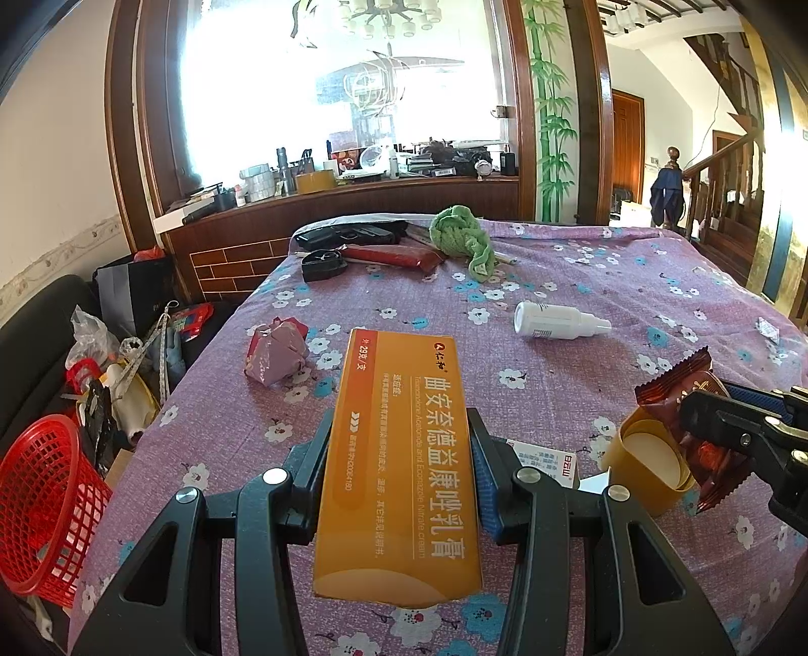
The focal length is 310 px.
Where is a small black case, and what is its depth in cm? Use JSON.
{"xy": [323, 265], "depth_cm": 42.6}
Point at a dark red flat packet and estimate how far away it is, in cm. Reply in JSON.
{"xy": [392, 256], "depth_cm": 41.8}
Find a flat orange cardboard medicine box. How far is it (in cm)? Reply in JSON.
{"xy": [399, 465], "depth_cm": 8.7}
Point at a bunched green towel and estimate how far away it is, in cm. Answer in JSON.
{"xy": [462, 240], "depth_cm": 42.5}
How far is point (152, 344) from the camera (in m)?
0.732
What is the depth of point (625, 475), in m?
0.128
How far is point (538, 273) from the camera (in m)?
0.391
